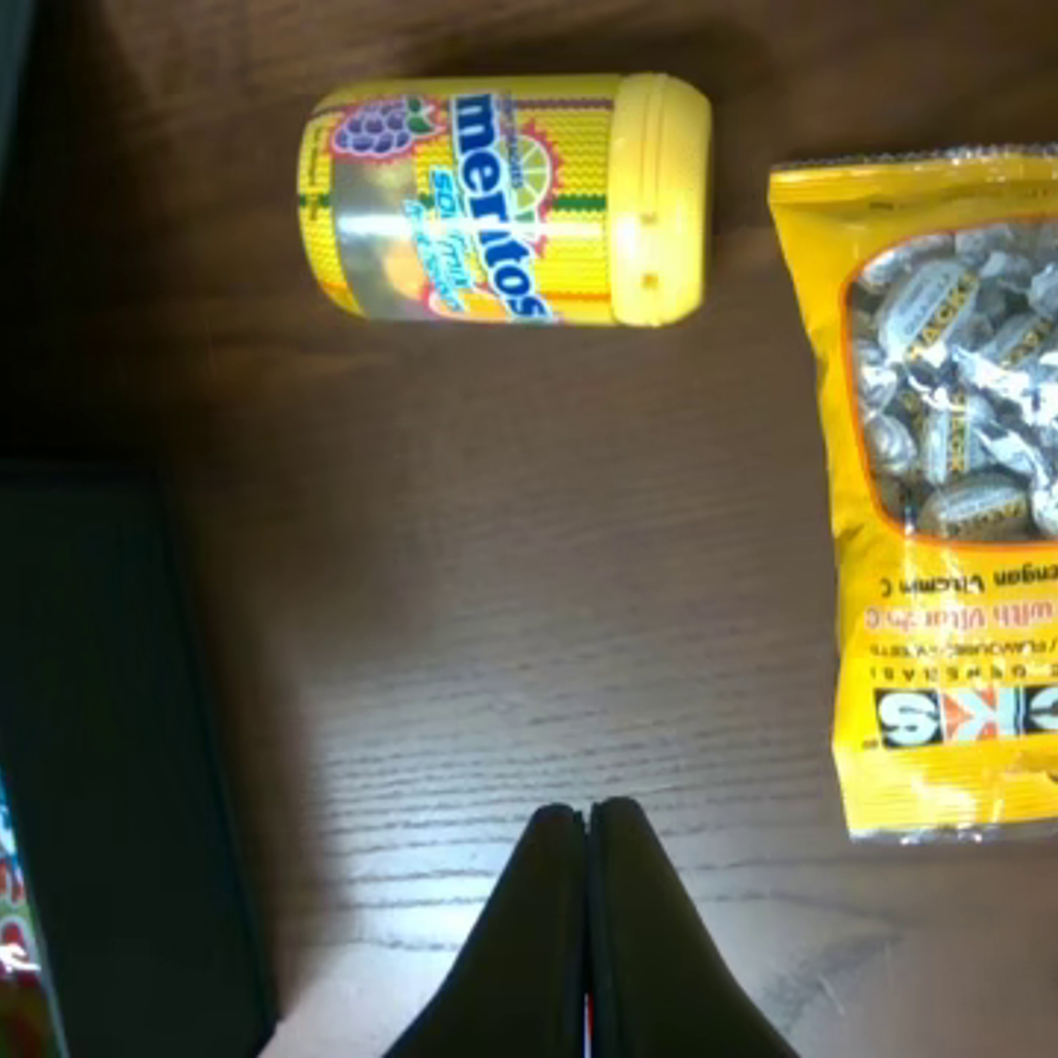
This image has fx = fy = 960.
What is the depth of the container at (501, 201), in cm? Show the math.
True size: about 9.2 cm
Edge pixels: (298, 199), (706, 199)
Apparent size = 706 - 298 = 408 px
Depth = focal length * true size / apparent size = 960 * 9.2 / 408 = 21.6 cm
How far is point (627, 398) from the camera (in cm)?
26.3
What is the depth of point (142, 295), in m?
0.29
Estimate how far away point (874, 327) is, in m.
0.22
